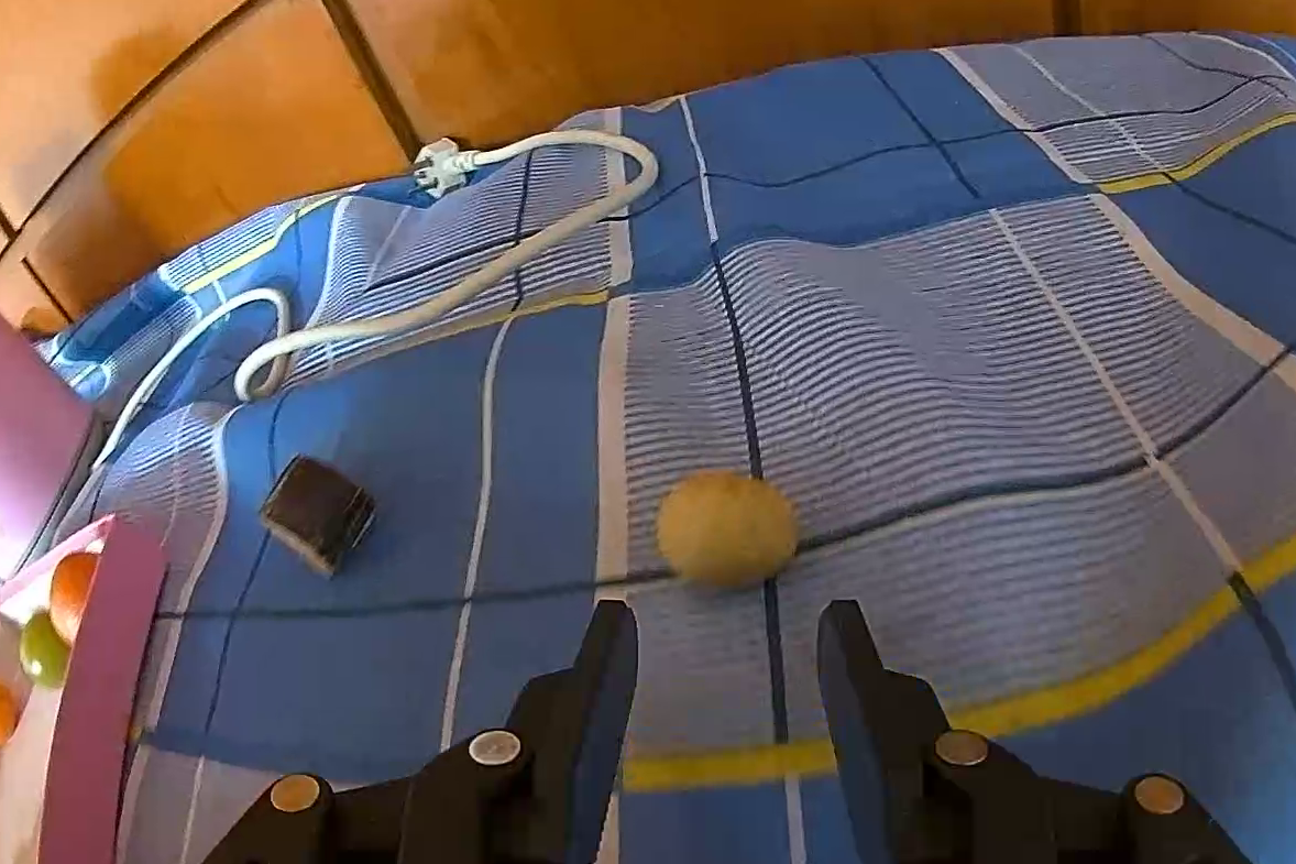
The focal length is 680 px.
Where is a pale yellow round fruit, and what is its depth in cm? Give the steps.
Location: (725, 532)
Edge pixels: (657, 529), (795, 529)
Size in the image = 795 - 657 = 138 px
Actual size: about 2.9 cm
Distance from the camera = focal length * actual size / size in the image = 680 * 2.9 / 138 = 14.3 cm
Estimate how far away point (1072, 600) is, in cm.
12.0
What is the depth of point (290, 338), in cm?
20.7
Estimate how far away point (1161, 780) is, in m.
0.06
